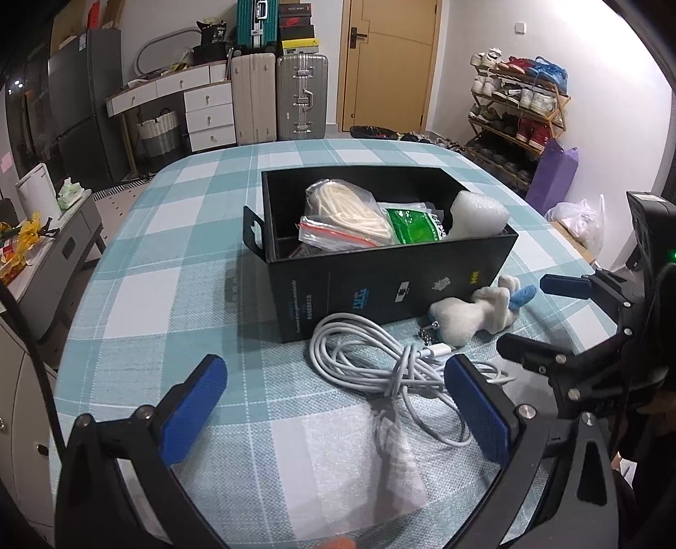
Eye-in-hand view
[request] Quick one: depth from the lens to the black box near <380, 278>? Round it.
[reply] Looks like 15 centimeters.
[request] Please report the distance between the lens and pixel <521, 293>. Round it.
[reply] 17 centimeters, roughly.
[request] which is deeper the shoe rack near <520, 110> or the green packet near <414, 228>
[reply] It would be the shoe rack.
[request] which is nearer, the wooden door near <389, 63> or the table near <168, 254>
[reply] Pretty sure it's the table.
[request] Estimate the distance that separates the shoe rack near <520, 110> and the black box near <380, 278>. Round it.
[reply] Straight line: 162 centimeters.
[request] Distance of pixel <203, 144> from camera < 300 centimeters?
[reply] yes
